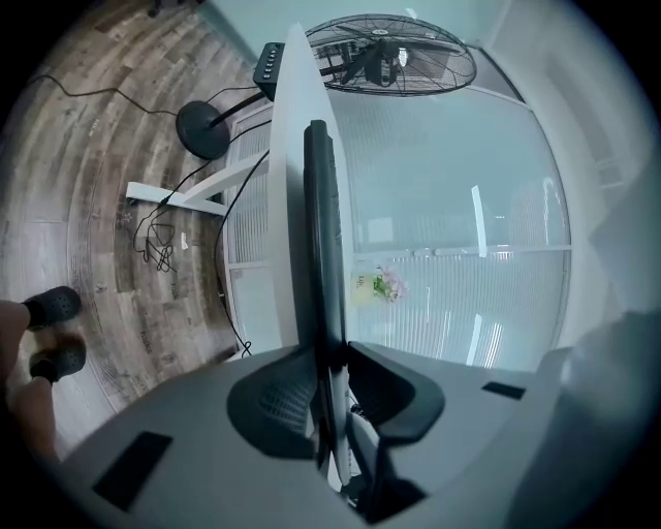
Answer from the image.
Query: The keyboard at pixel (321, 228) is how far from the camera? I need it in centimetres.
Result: 9.0cm
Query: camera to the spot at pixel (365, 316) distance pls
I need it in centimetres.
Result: 66.7cm
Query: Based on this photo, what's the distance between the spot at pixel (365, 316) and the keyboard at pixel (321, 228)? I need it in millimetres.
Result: 650mm
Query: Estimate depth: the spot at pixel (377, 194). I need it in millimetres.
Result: 615mm
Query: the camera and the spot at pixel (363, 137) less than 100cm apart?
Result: Yep
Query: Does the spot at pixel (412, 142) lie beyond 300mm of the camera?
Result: Yep
